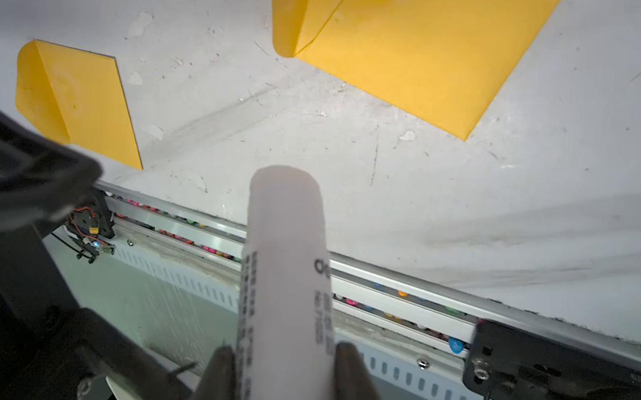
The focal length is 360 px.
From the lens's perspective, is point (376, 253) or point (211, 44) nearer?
point (211, 44)

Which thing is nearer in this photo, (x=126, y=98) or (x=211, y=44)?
(x=211, y=44)

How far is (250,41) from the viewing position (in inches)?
8.88

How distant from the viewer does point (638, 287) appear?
0.224 meters

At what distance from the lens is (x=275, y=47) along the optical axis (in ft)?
0.683

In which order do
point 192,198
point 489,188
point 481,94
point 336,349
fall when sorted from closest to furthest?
point 336,349
point 481,94
point 489,188
point 192,198

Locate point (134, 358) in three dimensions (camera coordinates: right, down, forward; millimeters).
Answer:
(-65, 51, 124)

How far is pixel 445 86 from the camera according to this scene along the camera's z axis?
19.8 cm

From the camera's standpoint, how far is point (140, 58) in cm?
27.0

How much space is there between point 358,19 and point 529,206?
0.138m

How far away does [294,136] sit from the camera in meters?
0.254

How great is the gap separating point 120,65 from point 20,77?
0.129 meters

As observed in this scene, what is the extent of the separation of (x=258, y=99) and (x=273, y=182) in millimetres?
157

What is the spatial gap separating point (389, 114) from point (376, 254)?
0.365ft

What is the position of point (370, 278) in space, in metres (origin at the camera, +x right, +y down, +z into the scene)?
(0.039, 0.058, 0.307)

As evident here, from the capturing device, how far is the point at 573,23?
0.163 m

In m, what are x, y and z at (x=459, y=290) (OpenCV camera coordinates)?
(0.099, 0.059, 0.282)

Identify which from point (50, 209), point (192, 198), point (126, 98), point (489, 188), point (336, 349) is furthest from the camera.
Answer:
point (192, 198)

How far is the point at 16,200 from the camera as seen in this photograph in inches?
2.38

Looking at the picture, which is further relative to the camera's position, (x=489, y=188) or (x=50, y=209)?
(x=489, y=188)

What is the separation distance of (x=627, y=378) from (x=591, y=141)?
151mm

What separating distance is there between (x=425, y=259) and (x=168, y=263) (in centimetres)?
30.9

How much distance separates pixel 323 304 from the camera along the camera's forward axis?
93 mm
